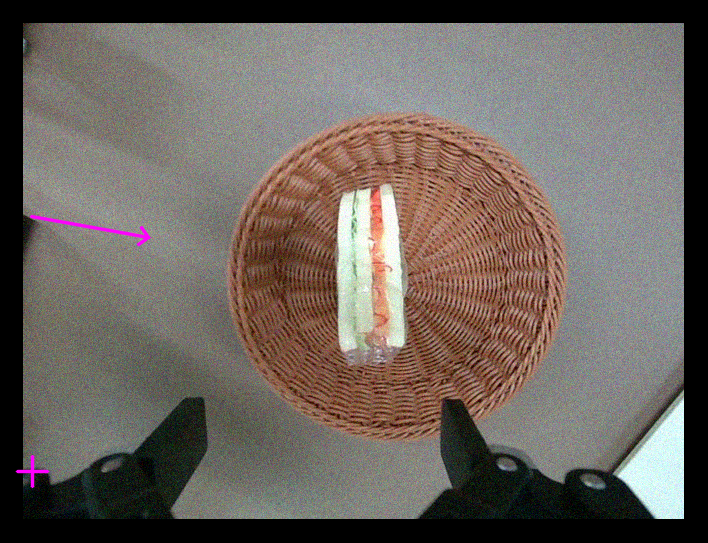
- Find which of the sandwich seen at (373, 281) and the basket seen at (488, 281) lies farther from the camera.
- the basket
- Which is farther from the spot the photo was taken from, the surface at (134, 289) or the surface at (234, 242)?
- the surface at (134, 289)
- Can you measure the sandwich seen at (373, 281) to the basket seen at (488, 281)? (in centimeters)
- 13.9 centimetres
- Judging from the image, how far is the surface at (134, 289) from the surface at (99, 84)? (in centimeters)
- 20.1 centimetres
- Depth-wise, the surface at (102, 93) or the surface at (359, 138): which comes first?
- the surface at (359, 138)
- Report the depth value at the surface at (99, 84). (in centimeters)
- 38.0 centimetres
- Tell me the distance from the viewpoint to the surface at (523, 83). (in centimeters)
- 35.7 centimetres
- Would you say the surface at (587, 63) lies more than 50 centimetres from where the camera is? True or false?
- false
